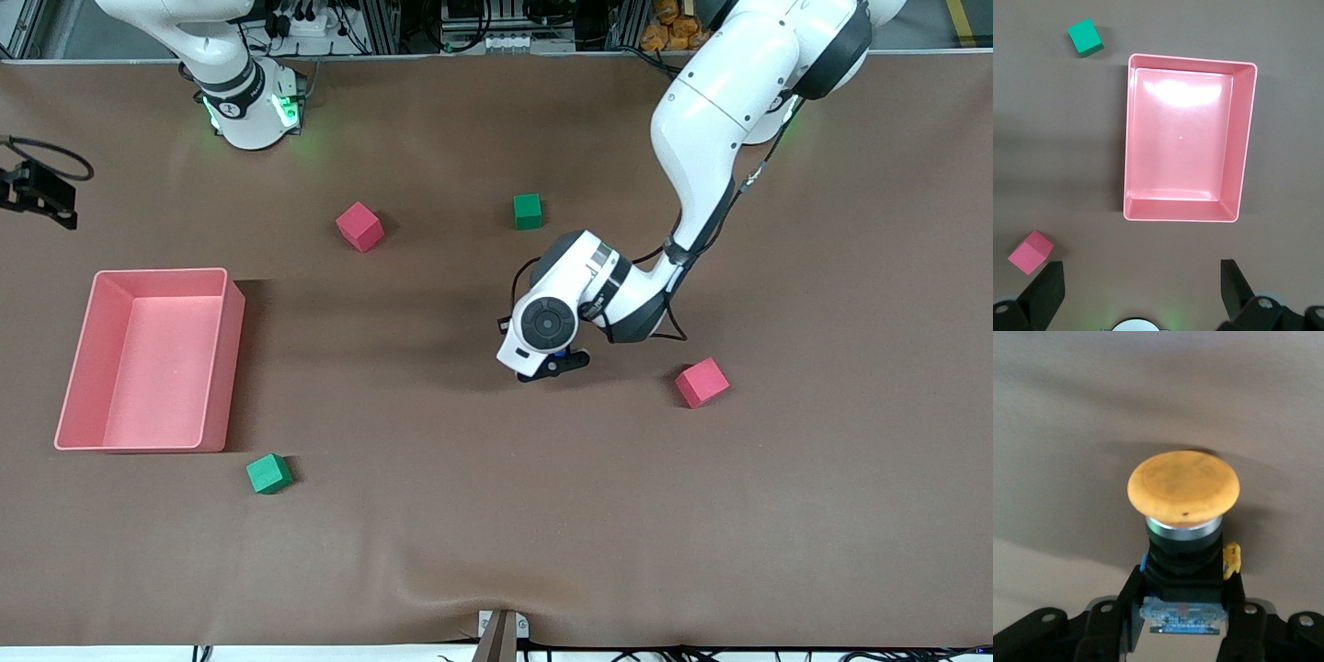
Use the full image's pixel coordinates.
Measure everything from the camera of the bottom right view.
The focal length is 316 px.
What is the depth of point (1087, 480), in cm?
13.7
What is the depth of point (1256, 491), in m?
0.130
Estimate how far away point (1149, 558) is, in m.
0.123
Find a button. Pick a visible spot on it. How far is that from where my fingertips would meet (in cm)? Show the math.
Where the fingertips would meet: at (1186, 596), depth ~ 16.4 cm
Button: at (1184, 521), depth ~ 10.0 cm
Forward = object depth - fingertip depth = 10.0 - 16.4 = -6.4 cm
Right of the fingertips ~ 0.3 cm
Down from the fingertips ~ -4.8 cm
Total distance = sqrt(forward**2 + right**2 + down**2) = sqrt((-6.4)**2 + 0.3**2 + (-4.8)**2) = 8.0 cm
